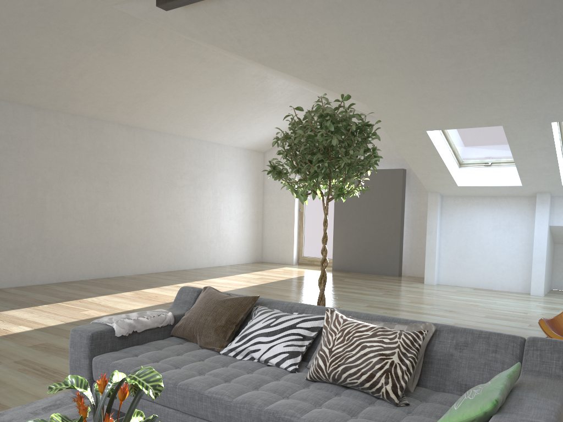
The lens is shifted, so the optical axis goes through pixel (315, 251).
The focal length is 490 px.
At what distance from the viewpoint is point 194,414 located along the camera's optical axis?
229 cm

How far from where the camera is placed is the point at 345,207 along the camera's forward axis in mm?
10795

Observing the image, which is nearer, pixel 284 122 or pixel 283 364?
pixel 283 364

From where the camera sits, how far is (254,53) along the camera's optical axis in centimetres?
617

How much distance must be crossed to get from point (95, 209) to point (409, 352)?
7674 mm

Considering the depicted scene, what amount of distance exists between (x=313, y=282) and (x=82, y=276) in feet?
13.1

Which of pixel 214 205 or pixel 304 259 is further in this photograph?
pixel 304 259

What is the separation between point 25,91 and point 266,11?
4.05 m

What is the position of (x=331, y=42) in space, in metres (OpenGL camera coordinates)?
(0.19, 2.42, -5.65)

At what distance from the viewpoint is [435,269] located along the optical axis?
356 inches

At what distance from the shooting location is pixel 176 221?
10.1 meters

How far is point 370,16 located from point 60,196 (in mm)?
5734

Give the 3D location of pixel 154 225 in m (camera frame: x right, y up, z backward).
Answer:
(-3.15, 0.51, -9.59)

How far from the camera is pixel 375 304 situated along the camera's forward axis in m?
6.90

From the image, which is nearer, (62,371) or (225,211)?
(62,371)

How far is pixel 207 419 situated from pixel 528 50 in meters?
4.84

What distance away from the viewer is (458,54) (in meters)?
5.35

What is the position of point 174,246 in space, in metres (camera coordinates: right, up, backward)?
(-2.90, 0.10, -10.03)

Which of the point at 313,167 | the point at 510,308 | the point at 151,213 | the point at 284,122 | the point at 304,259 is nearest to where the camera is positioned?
the point at 313,167

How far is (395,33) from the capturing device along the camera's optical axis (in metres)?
5.27

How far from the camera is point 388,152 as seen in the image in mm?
10521

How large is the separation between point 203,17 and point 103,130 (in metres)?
3.73

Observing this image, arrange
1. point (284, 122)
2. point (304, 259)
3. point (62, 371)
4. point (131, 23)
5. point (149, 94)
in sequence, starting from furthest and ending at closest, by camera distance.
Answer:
1. point (304, 259)
2. point (284, 122)
3. point (149, 94)
4. point (131, 23)
5. point (62, 371)
